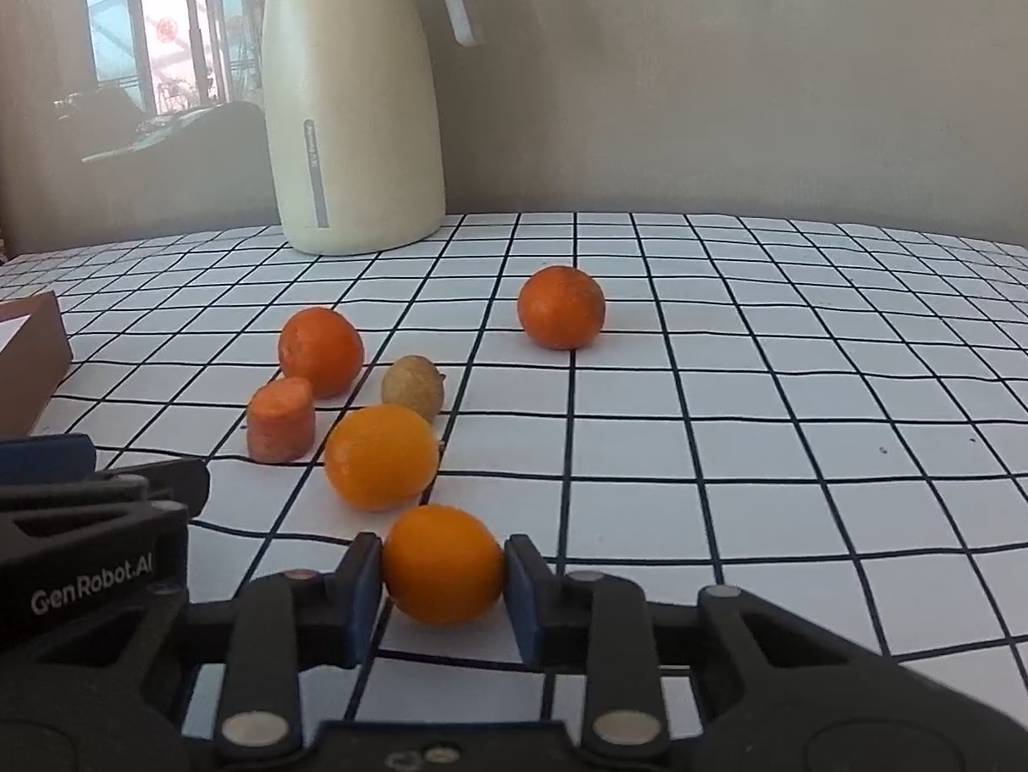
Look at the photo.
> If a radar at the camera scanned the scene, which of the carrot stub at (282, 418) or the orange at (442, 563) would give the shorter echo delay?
the orange
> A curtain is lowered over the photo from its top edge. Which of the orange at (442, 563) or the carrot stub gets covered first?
the carrot stub
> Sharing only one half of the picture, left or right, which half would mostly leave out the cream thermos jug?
right
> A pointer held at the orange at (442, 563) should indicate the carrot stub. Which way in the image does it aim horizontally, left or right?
left
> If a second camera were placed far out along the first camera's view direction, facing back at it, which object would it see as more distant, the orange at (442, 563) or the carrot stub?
the orange
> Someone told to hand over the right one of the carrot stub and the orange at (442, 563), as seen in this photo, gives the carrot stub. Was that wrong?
yes
